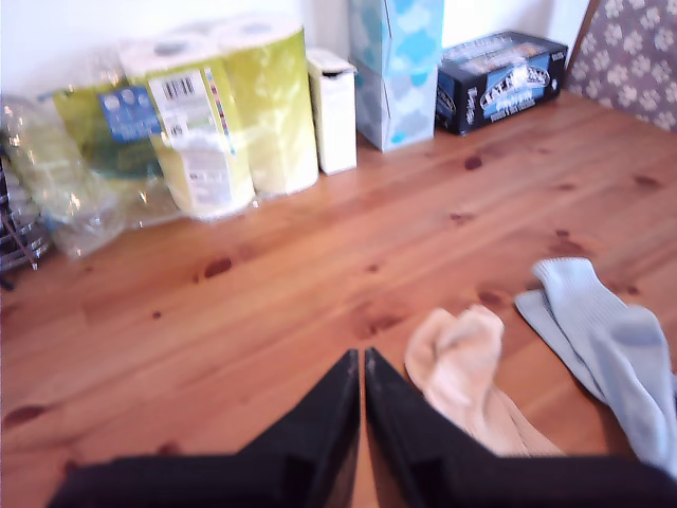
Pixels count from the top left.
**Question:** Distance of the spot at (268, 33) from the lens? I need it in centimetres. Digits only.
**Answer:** 58.1

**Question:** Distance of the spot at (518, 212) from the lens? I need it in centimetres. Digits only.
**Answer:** 62.5

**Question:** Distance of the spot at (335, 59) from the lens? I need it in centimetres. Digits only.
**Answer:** 66.8

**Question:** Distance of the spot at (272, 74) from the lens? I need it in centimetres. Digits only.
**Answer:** 58.0

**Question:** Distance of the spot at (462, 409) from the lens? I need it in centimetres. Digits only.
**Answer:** 40.0

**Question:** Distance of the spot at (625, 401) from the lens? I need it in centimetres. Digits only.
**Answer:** 37.6

